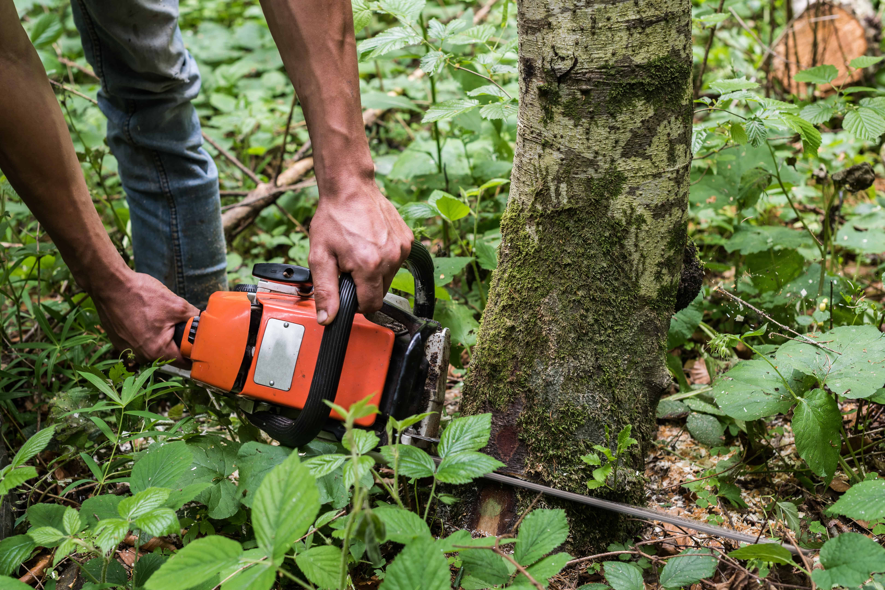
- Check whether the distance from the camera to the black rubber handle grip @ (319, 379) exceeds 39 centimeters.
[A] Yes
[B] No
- A
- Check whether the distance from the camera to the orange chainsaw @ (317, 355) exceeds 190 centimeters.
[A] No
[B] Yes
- A
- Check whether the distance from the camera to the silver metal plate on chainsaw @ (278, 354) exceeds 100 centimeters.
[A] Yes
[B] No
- B
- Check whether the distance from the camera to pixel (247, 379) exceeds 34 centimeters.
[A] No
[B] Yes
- B
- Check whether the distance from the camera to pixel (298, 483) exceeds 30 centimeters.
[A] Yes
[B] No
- A
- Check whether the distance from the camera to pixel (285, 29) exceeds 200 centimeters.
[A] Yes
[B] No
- B
